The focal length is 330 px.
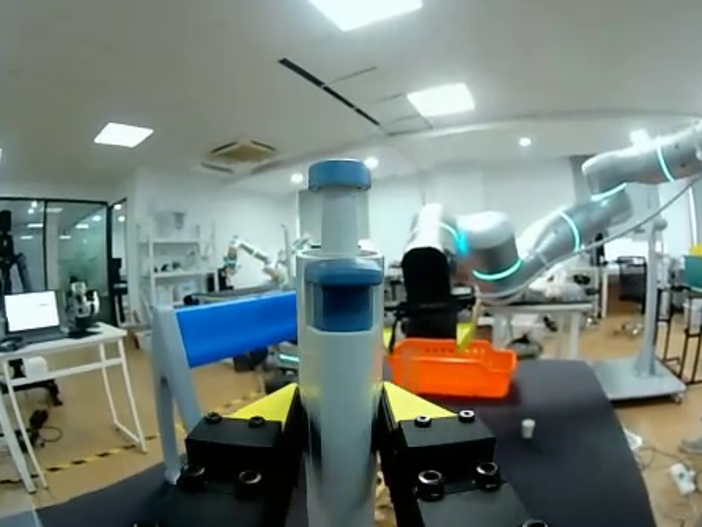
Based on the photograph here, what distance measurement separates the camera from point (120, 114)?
250.7 centimetres

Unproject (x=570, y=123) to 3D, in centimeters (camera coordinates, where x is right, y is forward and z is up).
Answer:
(263.9, 310.8, 165.7)

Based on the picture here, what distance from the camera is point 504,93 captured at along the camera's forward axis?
285.2cm

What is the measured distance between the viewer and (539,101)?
291.7 centimetres

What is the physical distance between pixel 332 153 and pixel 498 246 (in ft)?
13.804

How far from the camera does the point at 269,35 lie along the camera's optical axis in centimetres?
190.5

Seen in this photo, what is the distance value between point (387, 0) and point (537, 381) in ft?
6.760

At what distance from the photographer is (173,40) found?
1708 mm

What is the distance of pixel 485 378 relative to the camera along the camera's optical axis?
24.97 inches

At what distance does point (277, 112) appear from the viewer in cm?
318.4

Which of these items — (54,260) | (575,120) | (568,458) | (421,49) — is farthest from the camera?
(54,260)

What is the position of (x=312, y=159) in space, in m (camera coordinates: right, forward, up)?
(-0.546, 4.629, 1.494)

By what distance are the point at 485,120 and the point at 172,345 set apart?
412.1 centimetres

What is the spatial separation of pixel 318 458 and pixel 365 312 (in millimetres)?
47

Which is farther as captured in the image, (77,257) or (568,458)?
(77,257)

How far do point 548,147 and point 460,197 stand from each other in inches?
68.11

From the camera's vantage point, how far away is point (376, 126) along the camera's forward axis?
379.9 centimetres

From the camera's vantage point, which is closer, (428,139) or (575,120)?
(575,120)

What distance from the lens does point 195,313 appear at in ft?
1.151

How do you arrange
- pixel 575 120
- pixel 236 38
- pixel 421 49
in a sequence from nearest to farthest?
pixel 236 38, pixel 421 49, pixel 575 120

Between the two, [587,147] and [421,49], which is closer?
[421,49]

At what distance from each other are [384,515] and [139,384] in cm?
306.1

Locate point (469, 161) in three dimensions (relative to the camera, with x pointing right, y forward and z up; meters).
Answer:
(1.984, 5.136, 1.691)
